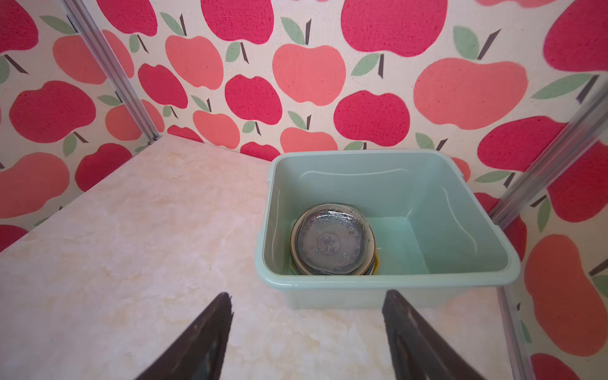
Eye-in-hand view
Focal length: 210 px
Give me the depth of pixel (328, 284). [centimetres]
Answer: about 26.3cm
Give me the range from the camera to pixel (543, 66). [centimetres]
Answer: about 36.2cm
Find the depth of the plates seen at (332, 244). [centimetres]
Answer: about 46.4cm
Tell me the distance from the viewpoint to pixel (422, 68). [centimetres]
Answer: about 42.9cm
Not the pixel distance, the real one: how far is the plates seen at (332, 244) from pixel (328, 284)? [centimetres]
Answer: about 20.3cm
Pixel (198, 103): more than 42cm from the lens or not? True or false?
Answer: true
